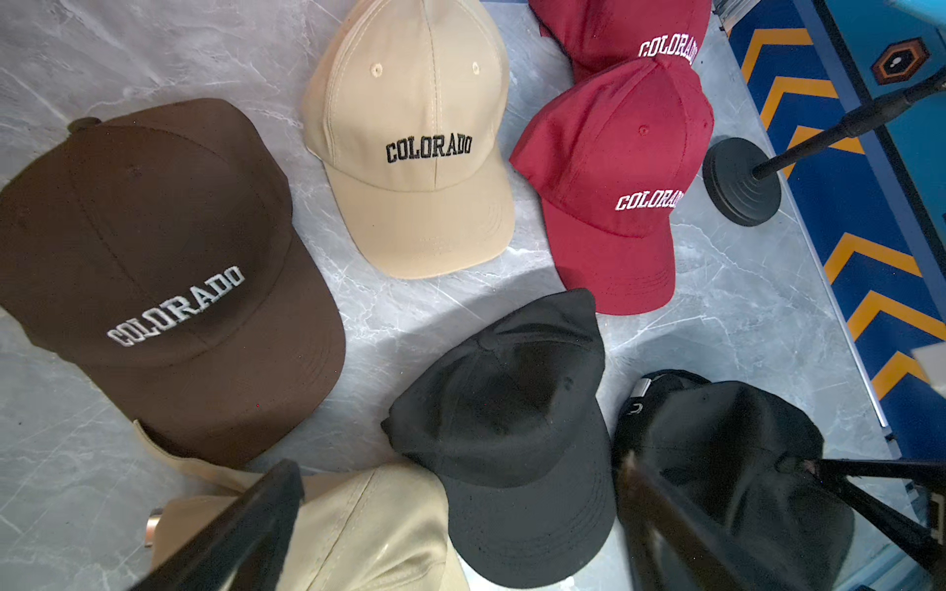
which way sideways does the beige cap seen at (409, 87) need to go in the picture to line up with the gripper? right
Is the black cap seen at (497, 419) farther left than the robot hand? No.
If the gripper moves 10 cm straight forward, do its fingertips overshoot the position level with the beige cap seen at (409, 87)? No.
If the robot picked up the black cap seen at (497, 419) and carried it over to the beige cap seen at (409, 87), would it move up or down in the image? up
